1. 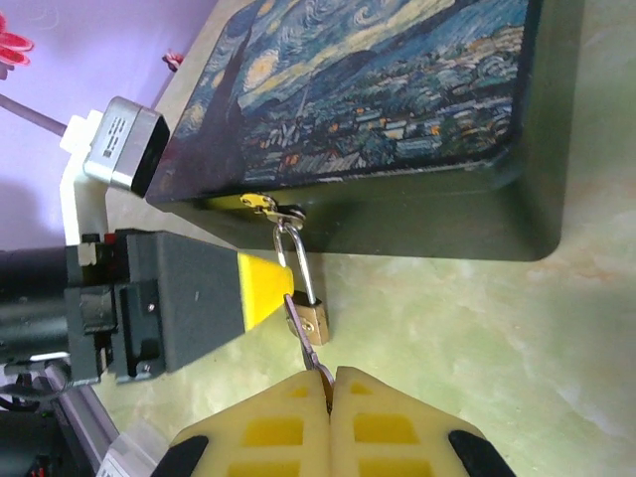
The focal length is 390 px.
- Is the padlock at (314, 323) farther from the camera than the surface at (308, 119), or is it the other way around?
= padlock at (314, 323)
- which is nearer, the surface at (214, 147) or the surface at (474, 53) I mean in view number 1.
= surface at (474, 53)
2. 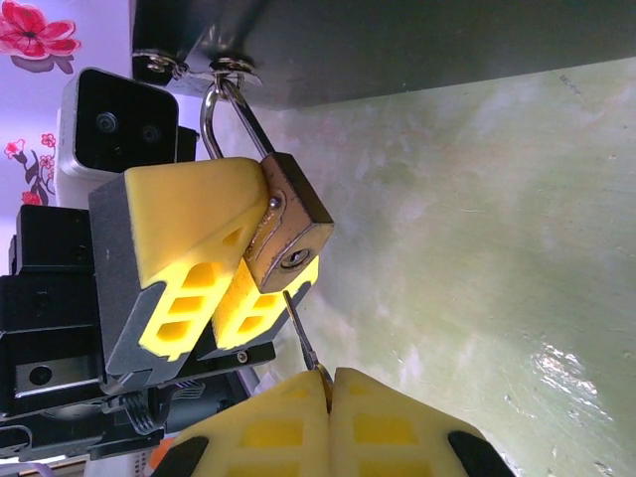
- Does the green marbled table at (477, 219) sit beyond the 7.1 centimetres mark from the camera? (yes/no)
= yes
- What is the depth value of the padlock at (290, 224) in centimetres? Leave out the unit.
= 9.5
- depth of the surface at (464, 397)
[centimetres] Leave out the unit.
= 12.0
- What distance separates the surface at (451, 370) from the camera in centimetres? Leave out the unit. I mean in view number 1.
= 18.1
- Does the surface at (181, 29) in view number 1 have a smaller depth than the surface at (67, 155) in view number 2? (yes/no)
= no
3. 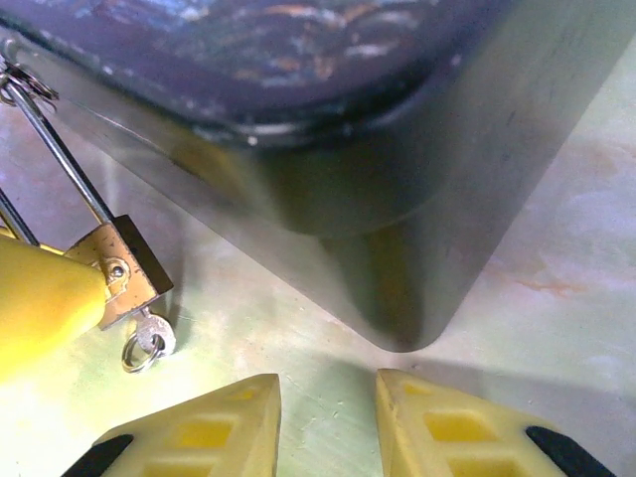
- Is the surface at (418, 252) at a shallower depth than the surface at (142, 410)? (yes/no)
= yes
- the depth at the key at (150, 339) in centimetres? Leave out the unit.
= 11.9
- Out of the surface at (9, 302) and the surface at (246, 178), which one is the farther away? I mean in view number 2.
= surface at (9, 302)
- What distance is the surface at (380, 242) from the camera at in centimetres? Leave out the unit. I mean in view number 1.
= 21.1
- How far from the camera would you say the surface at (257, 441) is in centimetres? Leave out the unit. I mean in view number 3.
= 6.7
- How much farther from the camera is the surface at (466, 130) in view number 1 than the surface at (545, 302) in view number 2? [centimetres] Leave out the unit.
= 2.9
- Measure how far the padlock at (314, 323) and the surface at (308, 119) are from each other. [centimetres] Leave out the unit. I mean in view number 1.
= 10.9
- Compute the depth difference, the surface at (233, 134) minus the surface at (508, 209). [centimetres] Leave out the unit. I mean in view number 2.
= 28.1
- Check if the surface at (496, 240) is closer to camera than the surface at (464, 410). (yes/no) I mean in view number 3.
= no
